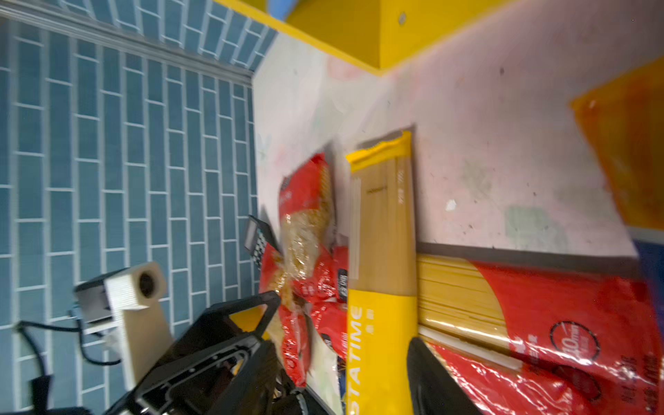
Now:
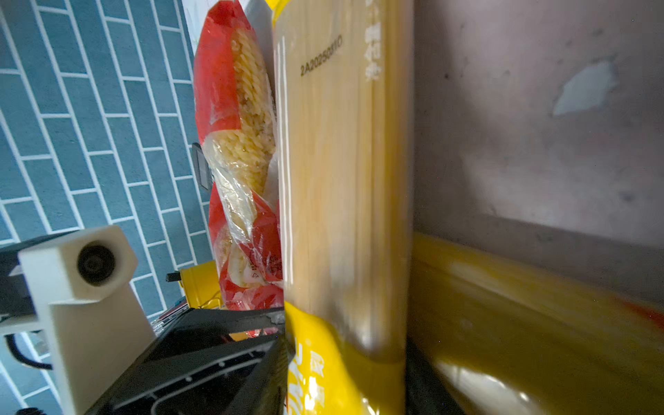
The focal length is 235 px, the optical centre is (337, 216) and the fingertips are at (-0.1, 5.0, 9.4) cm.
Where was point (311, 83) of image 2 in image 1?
[371, 197]
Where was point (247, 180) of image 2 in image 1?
[316, 235]
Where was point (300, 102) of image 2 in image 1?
[366, 203]
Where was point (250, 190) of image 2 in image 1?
[318, 241]
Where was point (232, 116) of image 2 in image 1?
[315, 202]
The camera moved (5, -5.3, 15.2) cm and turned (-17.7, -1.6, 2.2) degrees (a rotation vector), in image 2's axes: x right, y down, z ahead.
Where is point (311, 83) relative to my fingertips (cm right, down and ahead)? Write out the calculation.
Match in image 1: (371, 197)
Lens distortion: small
Corrected for the turn = (371, 197) rotated by (17.7, 1.6, -2.2) degrees = (378, 118)
Disparity in x = 378 − 311 = 67 px
Pixels from centre = 378 − 337 = 41 px
Depth = (focal length × move right − pixels from centre × move ahead) / disparity = (235 × 5 − 41 × 15.2) / 67 = (1175 − 623.2) / 67 = 551.8 / 67 = 8.2 cm
Right of the camera ≈ -0.9 cm
Down from the camera ≈ -4.3 cm
From the fingertips = (right, down, depth) − fingertips = (-0.9, -4.3, 8.2) − (-0.1, 5.0, 9.4) = (-0.8, -9.3, -1.2) cm
Between the fingers? no
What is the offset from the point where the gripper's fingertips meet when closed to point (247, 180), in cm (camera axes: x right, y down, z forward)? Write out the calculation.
Match in image 1: (316, 235)
Lens distortion: small
Corrected for the turn = (316, 235) rotated by (17.7, 1.6, -2.2) degrees = (322, 162)
Disparity in x = 322 − 247 = 75 px
Pixels from centre = 322 − 337 = -15 px
Depth = (focal length × move right − pixels from centre × move ahead) / disparity = (235 × 5 − (-15) × 15.2) / 75 = (1175 − (-228)) / 75 = 1403 / 75 = 18.7 cm
Right of the camera ≈ -7.3 cm
Down from the camera ≈ -2.7 cm
From the fingertips = (right, down, depth) − fingertips = (-7.3, -2.7, 18.7) − (-0.1, 5.0, 9.4) = (-7.2, -7.7, 9.3) cm
Between the fingers? no
